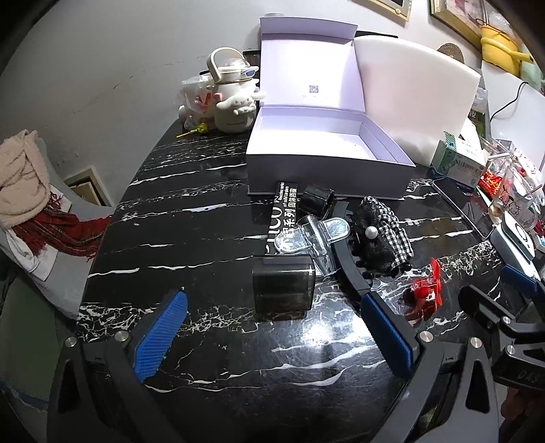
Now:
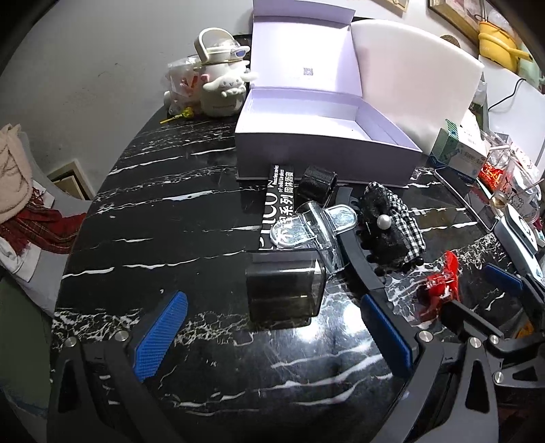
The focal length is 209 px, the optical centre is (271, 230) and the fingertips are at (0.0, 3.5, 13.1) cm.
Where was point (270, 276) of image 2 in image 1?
[272, 276]
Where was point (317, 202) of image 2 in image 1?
[315, 216]
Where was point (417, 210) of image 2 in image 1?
[411, 220]
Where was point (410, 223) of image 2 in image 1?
[399, 232]
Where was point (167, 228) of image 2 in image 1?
[186, 236]
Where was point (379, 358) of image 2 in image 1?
[365, 349]
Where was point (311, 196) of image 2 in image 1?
[310, 211]
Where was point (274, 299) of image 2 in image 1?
[275, 296]
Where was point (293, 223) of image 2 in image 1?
[294, 233]
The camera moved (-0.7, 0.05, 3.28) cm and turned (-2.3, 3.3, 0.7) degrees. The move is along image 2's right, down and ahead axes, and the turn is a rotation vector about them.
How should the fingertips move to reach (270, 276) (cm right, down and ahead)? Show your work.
Same point in image 1: (272, 276)
Lens distortion: too large to triangulate
Estimated depth ≈ 10.7 cm
Right of the camera = (x − centre x) × depth / focal length = (270 − 271) × 10.7 / 209 = -0.1 cm
Down from the camera = (y − centre y) × depth / focal length = (276 − 230) × 10.7 / 209 = 2.4 cm
From the fingertips = (right, down, depth) − fingertips = (-0.1, 2.4, 10.7) − (0.0, 3.5, 13.1) = (-0.1, -1.1, -2.4) cm
Between the fingers? maybe
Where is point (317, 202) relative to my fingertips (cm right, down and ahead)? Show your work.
Same point in image 1: (315, 216)
Lens distortion: small
With the camera's turn undone = (315, 216) rotated by (2.3, -3.3, -0.7) degrees = (302, 207)
Disparity in x = 302 − 317 = -15 px
Pixels from centre = 302 − 271 = 31 px
Depth = (focal length × move right − pixels from centre × move ahead) / disparity = (209 × (-0.7) − 31 × 3.28) / (-15) = (-146.3 − 101.68) / (-15) = -247.98 / (-15) = 16.5 cm
Right of the camera = (x − centre x) × depth / focal length = (317 − 271) × 16.5 / 209 = 3.6 cm
Down from the camera = (y − centre y) × depth / focal length = (202 − 230) × 16.5 / 209 = -2.2 cm
From the fingertips = (right, down, depth) − fingertips = (3.6, -2.2, 16.5) − (0.0, 3.5, 13.1) = (3.6, -5.7, 3.4) cm
Between the fingers? no
